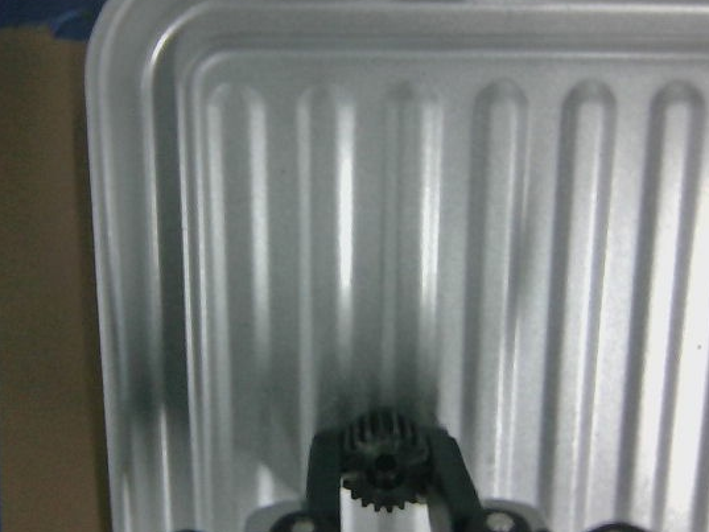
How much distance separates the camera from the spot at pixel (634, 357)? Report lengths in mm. Maybe 153 mm.
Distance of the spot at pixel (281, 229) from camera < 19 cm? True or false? true
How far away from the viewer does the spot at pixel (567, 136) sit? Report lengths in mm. That's 142 mm.
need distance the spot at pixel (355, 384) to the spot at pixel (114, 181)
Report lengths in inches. About 3.0 in.
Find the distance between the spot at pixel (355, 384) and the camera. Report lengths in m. It's roughly 0.157 m from the lens.
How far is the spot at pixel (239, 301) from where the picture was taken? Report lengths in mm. Roughly 151 mm from the viewpoint.
